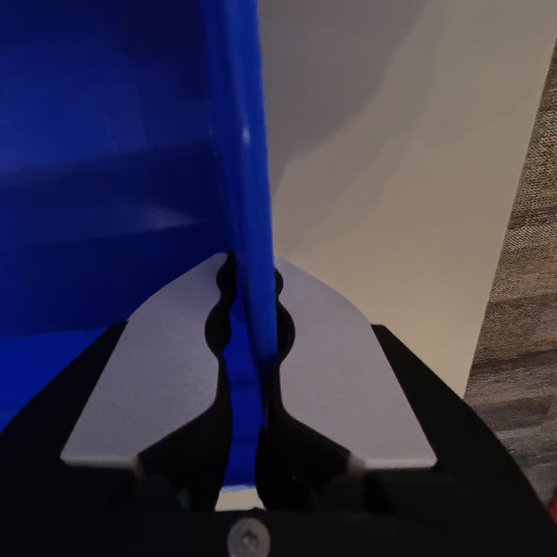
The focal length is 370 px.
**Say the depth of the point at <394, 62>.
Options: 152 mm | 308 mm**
152 mm

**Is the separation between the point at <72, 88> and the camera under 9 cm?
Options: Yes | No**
No

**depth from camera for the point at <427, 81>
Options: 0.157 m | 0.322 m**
0.157 m

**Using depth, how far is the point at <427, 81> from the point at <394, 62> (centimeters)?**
1.7 cm.

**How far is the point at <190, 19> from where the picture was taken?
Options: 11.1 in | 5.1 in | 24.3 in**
5.1 in

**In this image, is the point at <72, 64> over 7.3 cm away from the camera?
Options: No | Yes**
Yes

